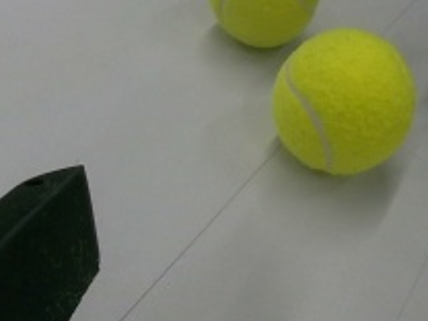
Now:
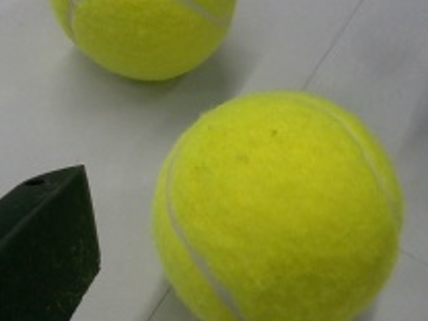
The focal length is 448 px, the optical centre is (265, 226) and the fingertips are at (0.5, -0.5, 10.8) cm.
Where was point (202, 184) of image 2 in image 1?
[310, 60]
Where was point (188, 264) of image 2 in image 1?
[298, 106]
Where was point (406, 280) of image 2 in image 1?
[420, 173]
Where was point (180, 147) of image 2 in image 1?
[293, 53]
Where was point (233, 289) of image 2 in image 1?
[321, 113]
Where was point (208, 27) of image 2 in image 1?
[302, 11]
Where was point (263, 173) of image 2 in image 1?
[343, 54]
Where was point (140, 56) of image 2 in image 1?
[262, 25]
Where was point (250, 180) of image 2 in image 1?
[336, 57]
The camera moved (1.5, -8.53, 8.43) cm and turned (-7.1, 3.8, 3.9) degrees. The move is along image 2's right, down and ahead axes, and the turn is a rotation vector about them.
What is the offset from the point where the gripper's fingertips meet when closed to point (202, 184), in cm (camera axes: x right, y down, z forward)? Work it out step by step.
In image 1: (310, 60)
Lens distortion: small
Corrected for the turn = (310, 60) rotated by (7.1, -3.8, -3.9) degrees = (268, -8)
Parallax in y = -8 - 184 = -192 px
Pixels from centre = -8 - 226 = -234 px
Depth = (focal length * move down - pixels from centre * move ahead) / parallax = (448 * (-8.53) - (-234) * 8.43) / (-192) = (-3821.44 - (-1972.62)) / (-192) = -1848.82 / (-192) = 9.6 cm
Right of the camera = (x - centre x) * depth / focal length = (202 - 265) * 9.6 / 448 = -1.3 cm
Down from the camera = (y - centre y) * depth / focal length = (184 - 226) * 9.6 / 448 = -0.9 cm
From the fingertips = (right, down, depth) - fingertips = (-1.3, -0.9, 9.6) - (0.5, -0.5, 10.8) = (-1.8, -0.4, -1.2) cm
Would the fingertips close on that exact spot? yes
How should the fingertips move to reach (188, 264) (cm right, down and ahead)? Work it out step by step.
In image 1: (298, 106)
Lens distortion: small
Corrected for the turn = (298, 106) rotated by (7.1, -3.8, -3.9) degrees = (258, 43)
Parallax in y = 43 - 264 = -221 px
Pixels from centre = 43 - 226 = -183 px
Depth = (focal length * move down - pixels from centre * move ahead) / parallax = (448 * (-8.53) - (-183) * 8.43) / (-221) = (-3821.44 - (-1542.69)) / (-221) = -2278.75 / (-221) = 10.3 cm
Right of the camera = (x - centre x) * depth / focal length = (188 - 265) * 10.3 / 448 = -1.8 cm
Down from the camera = (y - centre y) * depth / focal length = (264 - 226) * 10.3 / 448 = 0.9 cm
From the fingertips = (right, down, depth) - fingertips = (-1.8, 0.9, 10.3) - (0.5, -0.5, 10.8) = (-2.3, 1.4, -0.5) cm
Would the fingertips close on that exact spot? maybe
